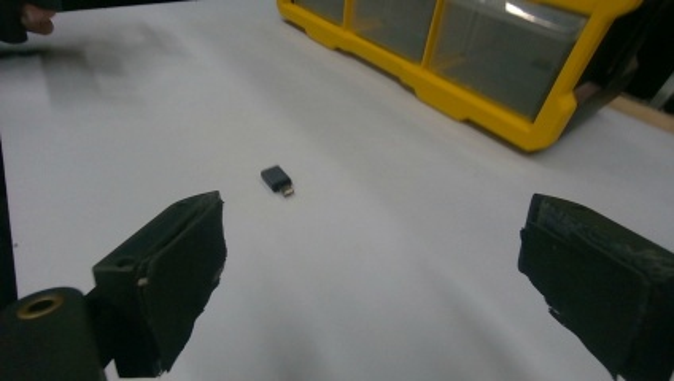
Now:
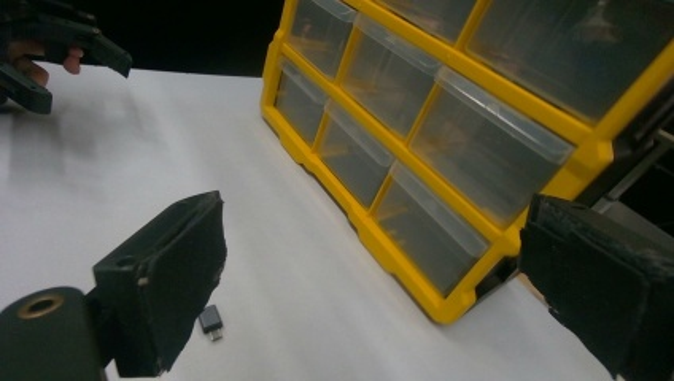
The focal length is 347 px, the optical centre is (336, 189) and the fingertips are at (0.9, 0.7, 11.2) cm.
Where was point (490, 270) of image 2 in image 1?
[597, 49]
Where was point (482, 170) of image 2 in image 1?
out of view
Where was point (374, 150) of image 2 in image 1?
out of view
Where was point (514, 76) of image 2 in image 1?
out of view
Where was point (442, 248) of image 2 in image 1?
[522, 60]
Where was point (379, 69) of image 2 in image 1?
out of view
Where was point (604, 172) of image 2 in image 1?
out of view
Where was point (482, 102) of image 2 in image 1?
out of view
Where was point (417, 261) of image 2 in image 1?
[492, 94]
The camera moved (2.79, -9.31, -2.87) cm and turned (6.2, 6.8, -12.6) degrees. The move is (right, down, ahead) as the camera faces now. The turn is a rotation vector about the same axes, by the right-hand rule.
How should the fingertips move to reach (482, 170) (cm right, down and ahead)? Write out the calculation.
Match in image 1: out of view, so can't triangulate
Depth ~ 27.6 cm
Right of the camera = (x - centre x) * depth / focal length = (482 - 336) * 27.6 / 347 = 11.6 cm
Down from the camera = (y - centre y) * depth / focal length = (170 - 189) * 27.6 / 347 = -1.5 cm
From the fingertips = (right, down, depth) - fingertips = (11.6, -1.5, 27.6) - (0.9, 0.7, 11.2) = (10.7, -2.2, 16.4) cm
Between the fingers? no
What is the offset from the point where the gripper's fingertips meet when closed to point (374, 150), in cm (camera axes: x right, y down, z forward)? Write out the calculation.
Match in image 1: out of view, so can't triangulate
Depth ~ 35.5 cm
Right of the camera = (x - centre x) * depth / focal length = (374 - 336) * 35.5 / 347 = 3.9 cm
Down from the camera = (y - centre y) * depth / focal length = (150 - 189) * 35.5 / 347 = -4.0 cm
From the fingertips = (right, down, depth) - fingertips = (3.9, -4.0, 35.5) - (0.9, 0.7, 11.2) = (3.0, -4.7, 24.3) cm
Between the fingers? no
